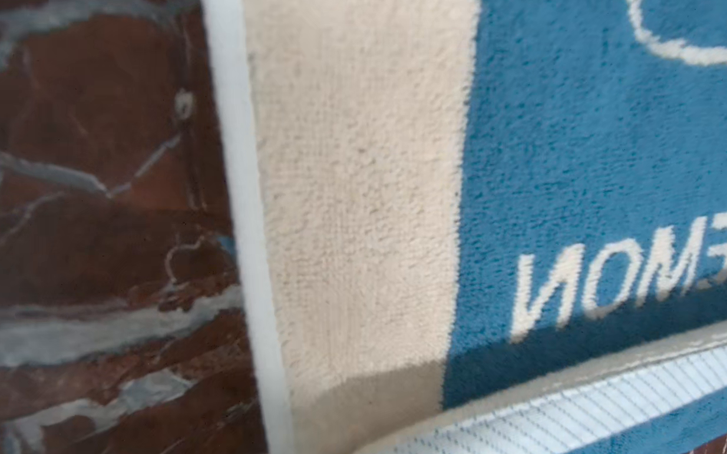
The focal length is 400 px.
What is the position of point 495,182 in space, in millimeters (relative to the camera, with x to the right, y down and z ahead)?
(30, -9, 94)

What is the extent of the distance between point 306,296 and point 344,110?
39 millimetres

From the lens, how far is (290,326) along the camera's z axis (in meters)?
0.091

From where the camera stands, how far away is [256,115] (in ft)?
0.261

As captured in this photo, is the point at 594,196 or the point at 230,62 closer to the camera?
the point at 230,62

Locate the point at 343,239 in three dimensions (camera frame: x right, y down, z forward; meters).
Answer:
(-0.005, 0.003, 0.090)

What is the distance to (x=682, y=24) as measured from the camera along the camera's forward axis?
0.103 metres

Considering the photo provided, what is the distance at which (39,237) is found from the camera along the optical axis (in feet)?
0.238

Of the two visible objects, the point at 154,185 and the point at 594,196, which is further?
the point at 594,196

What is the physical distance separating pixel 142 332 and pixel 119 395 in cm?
1.5

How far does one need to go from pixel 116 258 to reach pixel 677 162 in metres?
0.143

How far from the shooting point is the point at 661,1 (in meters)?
0.099

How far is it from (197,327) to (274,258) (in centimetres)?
2.3

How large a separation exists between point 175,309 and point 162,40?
4.9 cm

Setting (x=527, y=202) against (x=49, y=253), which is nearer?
(x=49, y=253)

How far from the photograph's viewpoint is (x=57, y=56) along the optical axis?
2.73 inches

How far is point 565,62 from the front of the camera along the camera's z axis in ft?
0.303

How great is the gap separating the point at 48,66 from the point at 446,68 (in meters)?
0.072

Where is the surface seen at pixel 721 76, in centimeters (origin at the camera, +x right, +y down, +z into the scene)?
(9.6, -3.7, 11.3)

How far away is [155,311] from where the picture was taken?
8.3cm

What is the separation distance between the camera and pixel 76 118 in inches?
2.83
